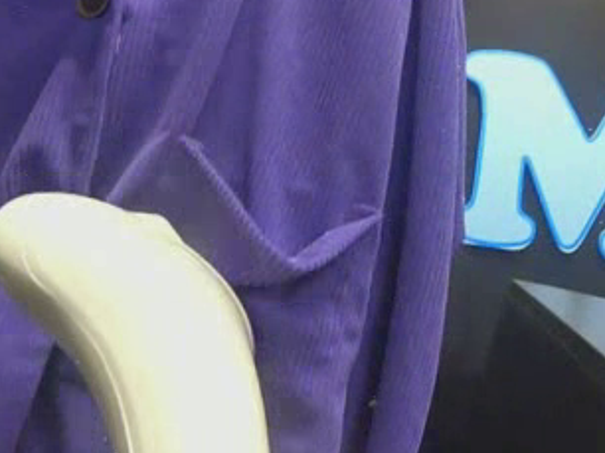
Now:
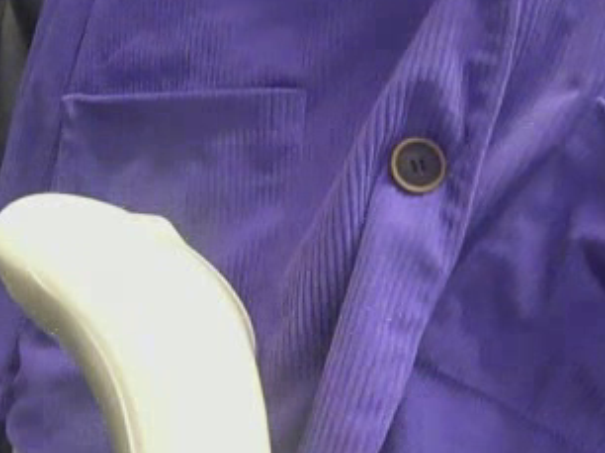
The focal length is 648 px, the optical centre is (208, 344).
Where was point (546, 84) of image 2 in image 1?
[151, 127]
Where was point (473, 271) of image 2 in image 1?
hidden
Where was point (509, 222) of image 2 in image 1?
hidden
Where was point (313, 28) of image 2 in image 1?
out of view
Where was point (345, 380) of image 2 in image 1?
out of view
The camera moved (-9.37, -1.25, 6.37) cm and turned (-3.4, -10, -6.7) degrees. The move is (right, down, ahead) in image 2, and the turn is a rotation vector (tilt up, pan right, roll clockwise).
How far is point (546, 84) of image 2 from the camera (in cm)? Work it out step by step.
Same point in image 1: (151, 127)
Lens distortion: too large to triangulate
Depth by eye ≈ 19.6 cm
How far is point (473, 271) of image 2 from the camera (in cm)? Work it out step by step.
Same point in image 1: hidden, so can't triangulate
Depth by eye ≈ 22.6 cm
